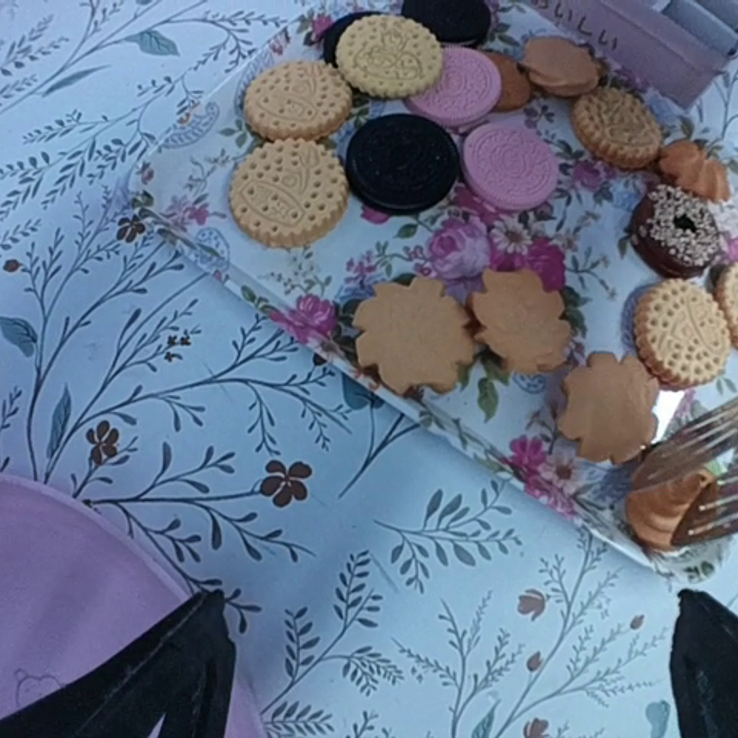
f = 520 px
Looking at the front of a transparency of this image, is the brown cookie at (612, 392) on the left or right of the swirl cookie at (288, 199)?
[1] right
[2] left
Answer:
1
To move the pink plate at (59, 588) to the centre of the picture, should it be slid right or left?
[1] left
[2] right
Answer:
2
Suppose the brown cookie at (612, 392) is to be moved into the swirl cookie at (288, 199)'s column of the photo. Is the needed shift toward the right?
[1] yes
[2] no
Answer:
2
